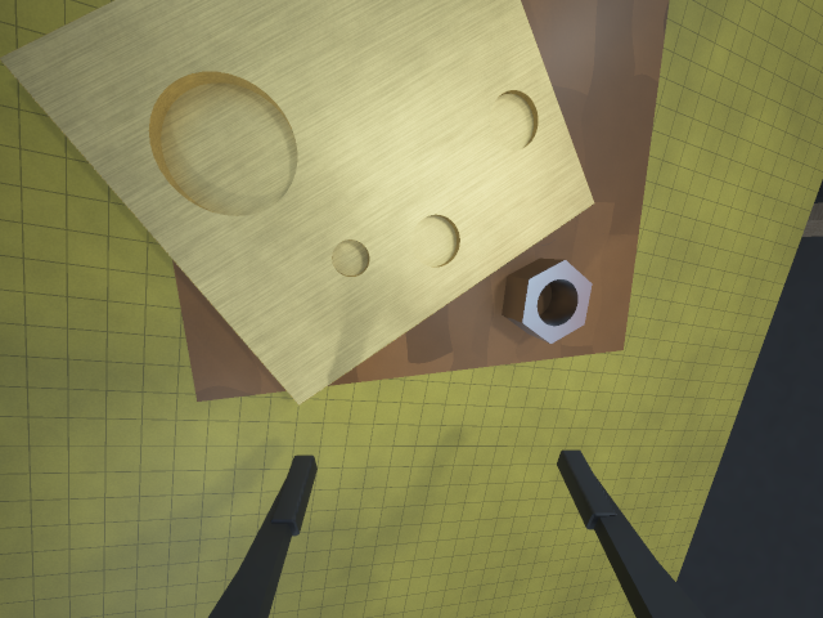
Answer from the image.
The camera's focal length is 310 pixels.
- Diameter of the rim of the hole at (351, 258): 1.6cm
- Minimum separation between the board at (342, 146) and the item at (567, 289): 1.1cm
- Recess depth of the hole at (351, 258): 0.7cm
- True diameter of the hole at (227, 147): 5.0cm
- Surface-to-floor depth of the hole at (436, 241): 0.5cm
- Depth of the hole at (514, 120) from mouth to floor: 0.3cm
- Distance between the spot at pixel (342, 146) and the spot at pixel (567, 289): 13.2cm
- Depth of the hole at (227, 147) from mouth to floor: 0.8cm
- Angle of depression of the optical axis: 72 deg
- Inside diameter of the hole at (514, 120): 2.5cm
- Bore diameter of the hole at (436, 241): 2.4cm
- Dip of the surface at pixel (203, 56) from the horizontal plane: 0 deg
